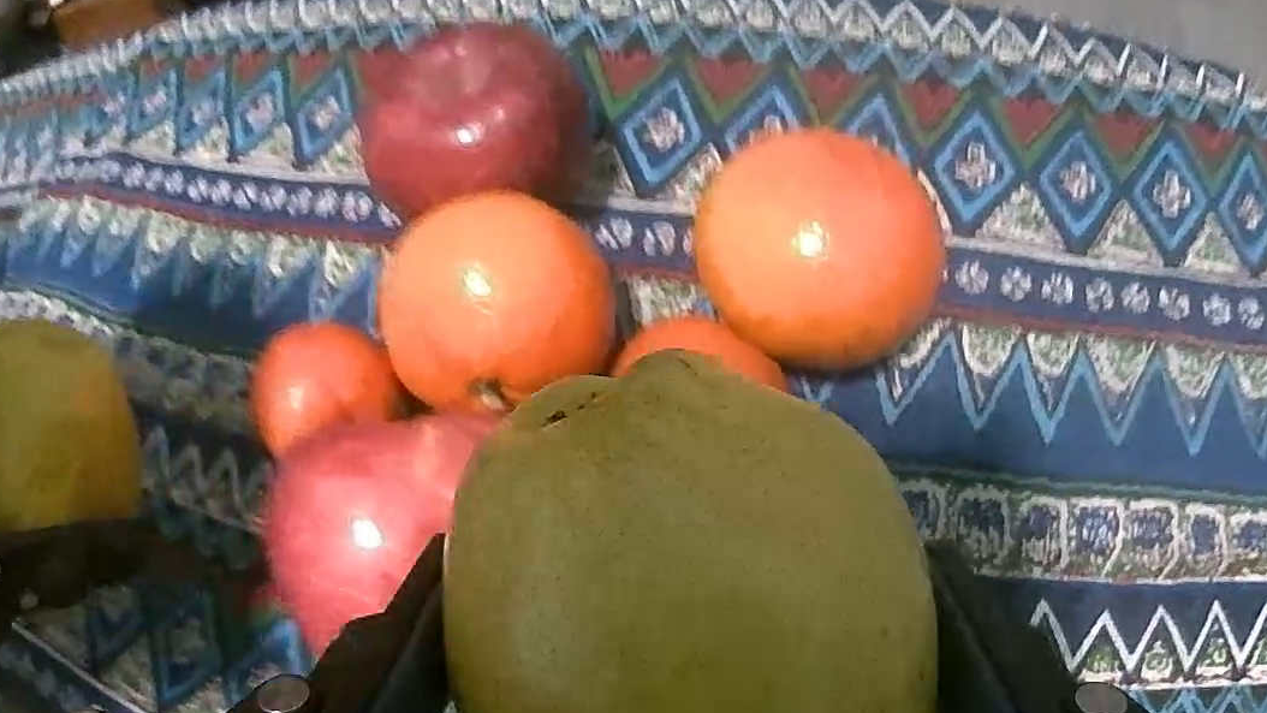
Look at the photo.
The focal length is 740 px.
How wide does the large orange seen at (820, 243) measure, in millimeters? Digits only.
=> 63
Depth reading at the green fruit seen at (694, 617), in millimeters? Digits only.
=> 71
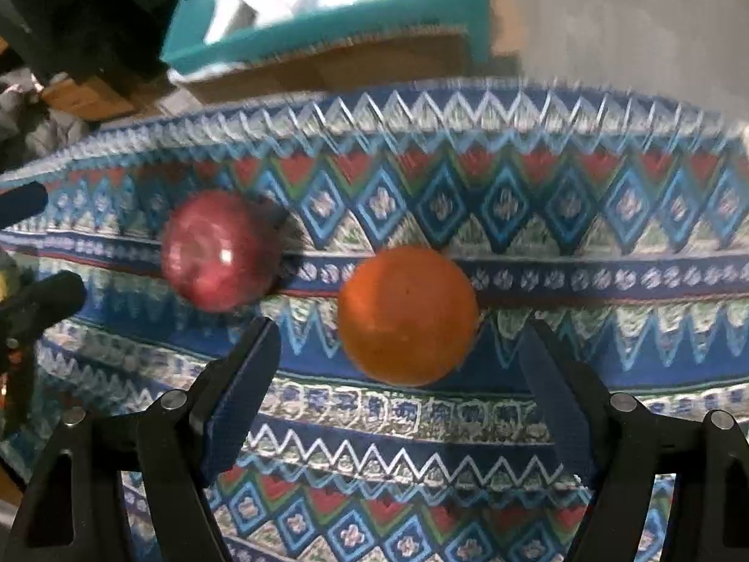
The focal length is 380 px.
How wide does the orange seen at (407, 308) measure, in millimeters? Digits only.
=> 63
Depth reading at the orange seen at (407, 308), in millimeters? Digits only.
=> 155
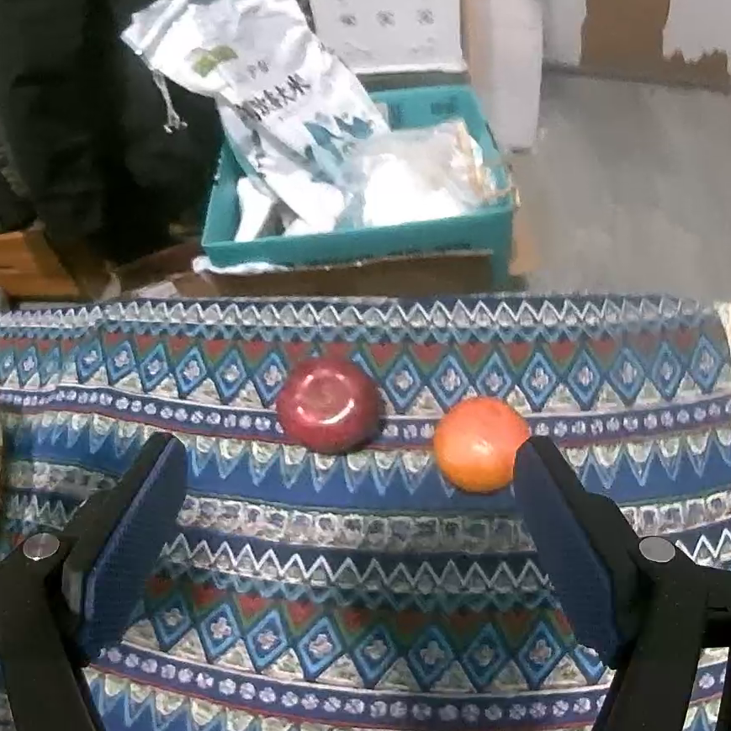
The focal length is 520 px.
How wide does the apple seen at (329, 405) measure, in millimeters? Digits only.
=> 71
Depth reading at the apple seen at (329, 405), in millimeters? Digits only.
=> 342
